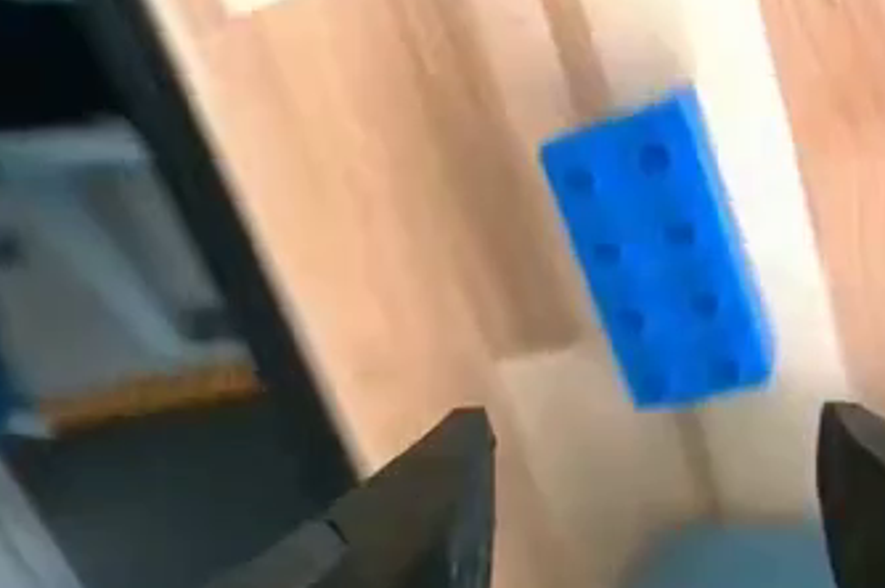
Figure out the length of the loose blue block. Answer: About 6.6 cm.
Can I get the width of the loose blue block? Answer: I'd estimate 3.5 cm.
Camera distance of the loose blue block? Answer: Somewhere near 18.6 cm.
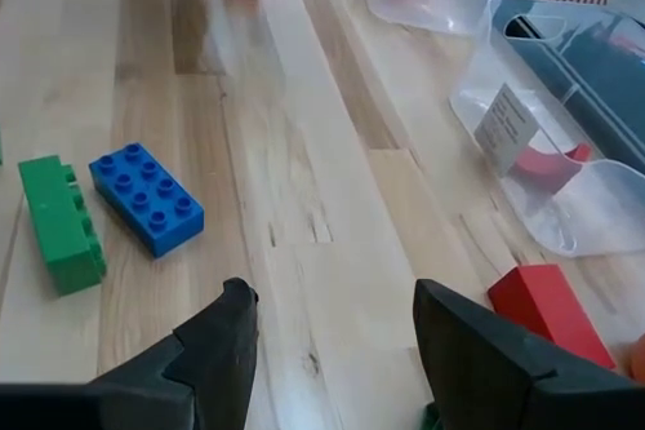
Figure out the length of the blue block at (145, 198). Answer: About 6.5 cm.
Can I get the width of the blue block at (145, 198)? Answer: I'd estimate 3.4 cm.
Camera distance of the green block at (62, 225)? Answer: Somewhere near 19.5 cm.
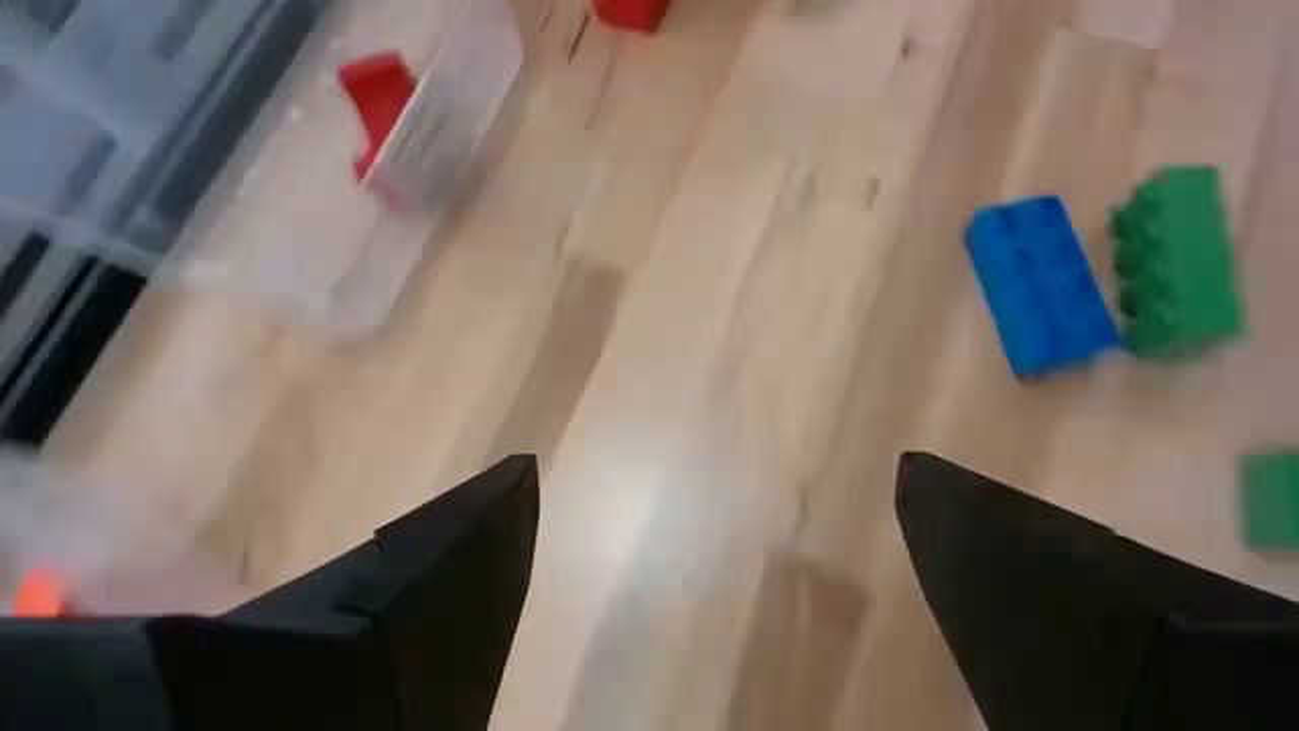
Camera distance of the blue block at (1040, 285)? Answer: Somewhere near 24.3 cm.
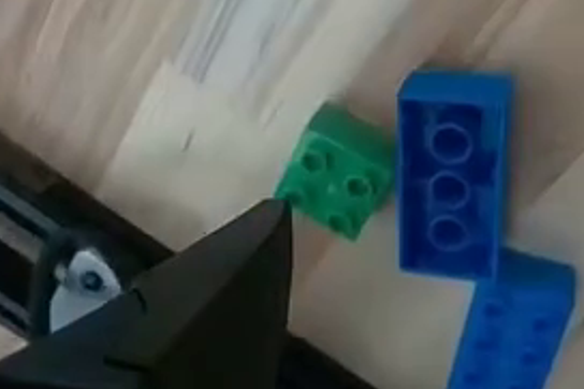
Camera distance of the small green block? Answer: Somewhere near 22.7 cm.
